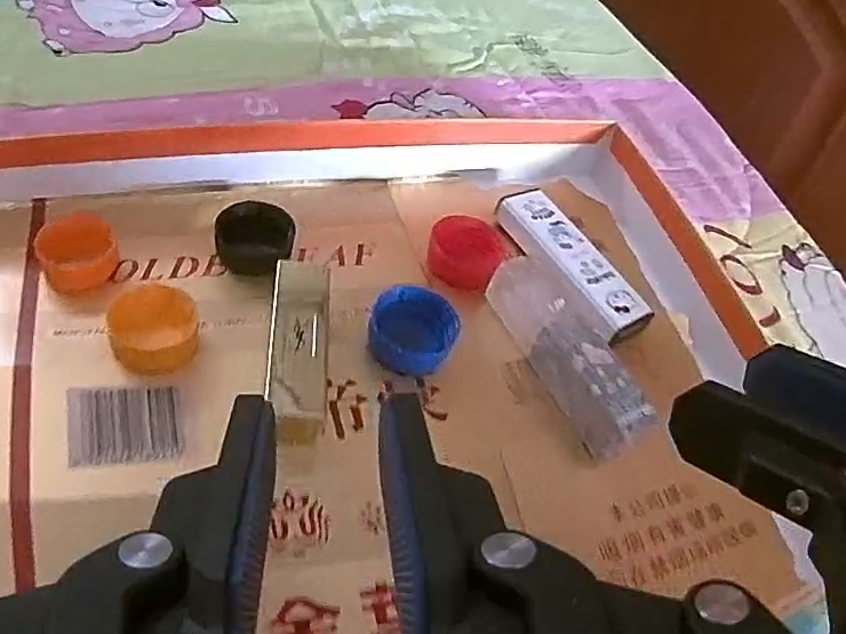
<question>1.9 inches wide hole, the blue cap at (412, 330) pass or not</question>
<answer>Yes.</answer>
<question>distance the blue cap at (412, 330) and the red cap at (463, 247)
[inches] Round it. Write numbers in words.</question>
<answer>Two inches.</answer>
